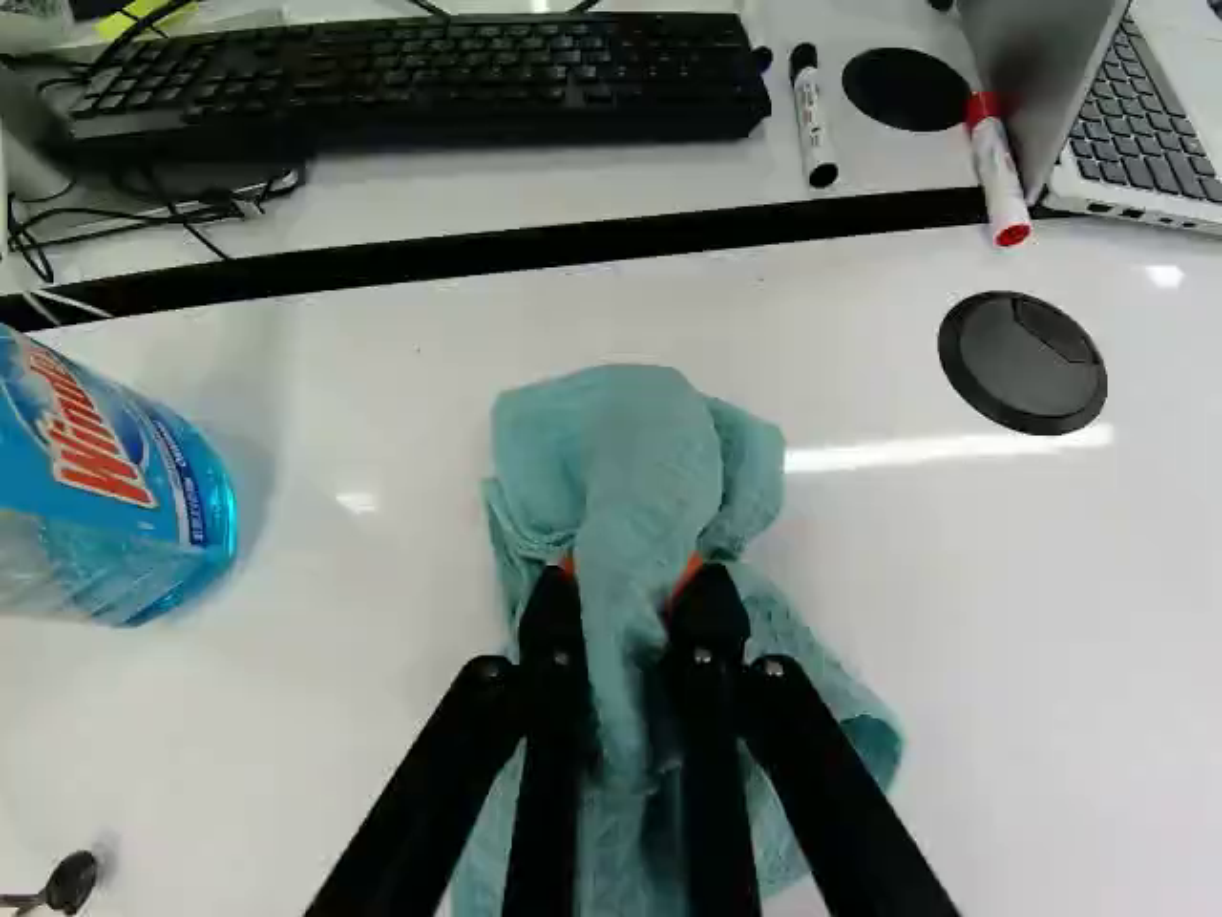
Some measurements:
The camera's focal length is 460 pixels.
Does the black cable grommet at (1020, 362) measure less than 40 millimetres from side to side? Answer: No
